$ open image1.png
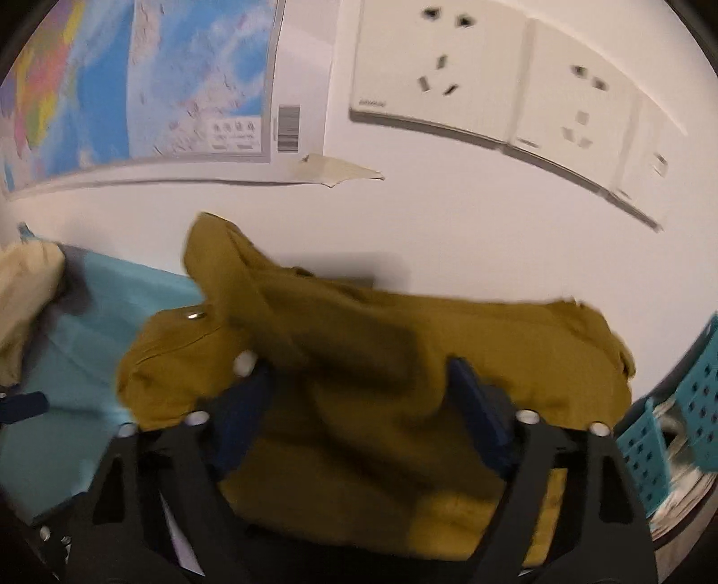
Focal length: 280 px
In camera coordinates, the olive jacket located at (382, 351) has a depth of 10.7 cm.
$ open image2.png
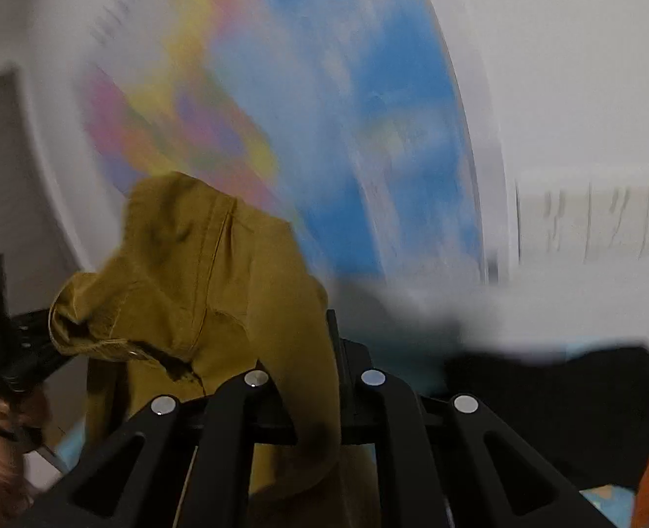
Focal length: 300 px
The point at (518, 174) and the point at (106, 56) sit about 86.5 cm from each other.
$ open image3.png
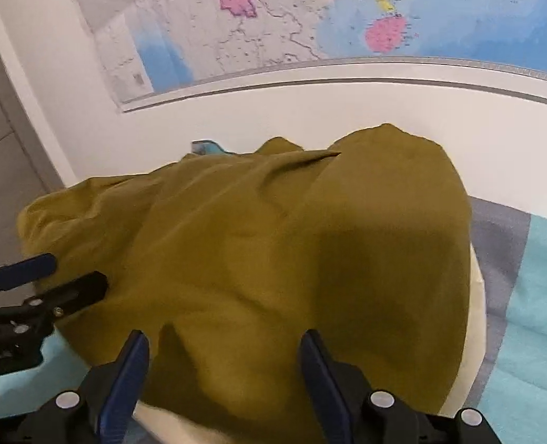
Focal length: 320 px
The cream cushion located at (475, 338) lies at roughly 14.9 cm from the camera.
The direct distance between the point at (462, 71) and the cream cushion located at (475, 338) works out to 17.9 cm.
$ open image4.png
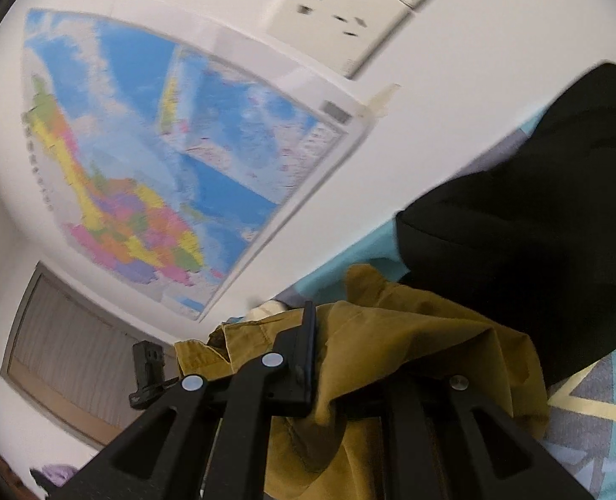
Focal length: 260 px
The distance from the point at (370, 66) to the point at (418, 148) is 9.3 cm.
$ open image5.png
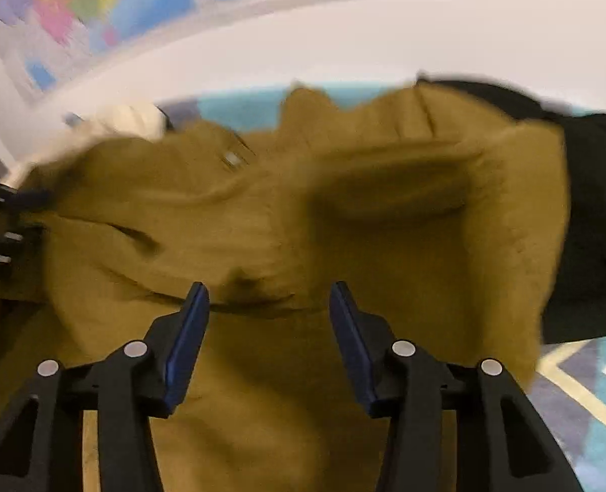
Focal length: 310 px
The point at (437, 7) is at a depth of 19.1 cm.
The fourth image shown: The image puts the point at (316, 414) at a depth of 6.4 cm.
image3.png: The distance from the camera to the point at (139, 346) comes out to 9.5 cm.
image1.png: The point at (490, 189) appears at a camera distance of 13.7 cm.
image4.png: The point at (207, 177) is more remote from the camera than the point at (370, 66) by 14.4 cm.
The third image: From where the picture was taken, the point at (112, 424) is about 6.3 cm away.
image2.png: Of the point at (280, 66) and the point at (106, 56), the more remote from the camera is the point at (106, 56).
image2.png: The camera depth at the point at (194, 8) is 31.9 cm.
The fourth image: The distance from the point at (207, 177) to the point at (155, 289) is 62.7 cm.
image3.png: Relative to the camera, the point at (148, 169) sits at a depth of 62.3 cm.
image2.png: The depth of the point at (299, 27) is 29.0 cm.
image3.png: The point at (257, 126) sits 36.9 cm from the camera.
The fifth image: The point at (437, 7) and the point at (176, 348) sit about 30.1 cm from each other.
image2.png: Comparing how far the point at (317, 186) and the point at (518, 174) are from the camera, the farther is the point at (317, 186).
